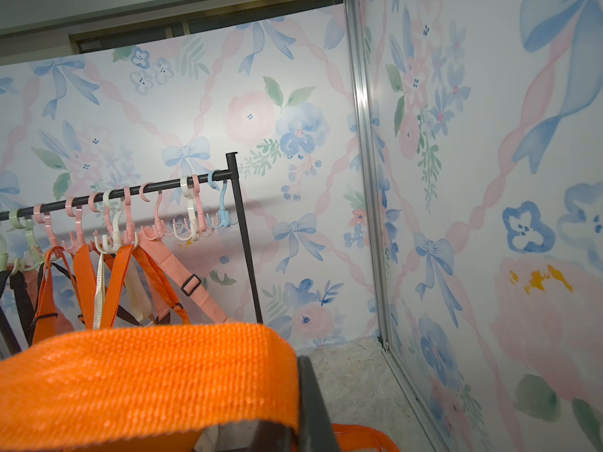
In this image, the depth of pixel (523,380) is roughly 13.2 in.
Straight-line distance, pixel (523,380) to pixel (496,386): 2.7 in.
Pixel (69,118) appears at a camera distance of 27.4 in.
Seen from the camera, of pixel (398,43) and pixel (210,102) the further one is pixel (210,102).
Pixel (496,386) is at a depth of 15.4 in.
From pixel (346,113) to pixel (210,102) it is 15.5 in.
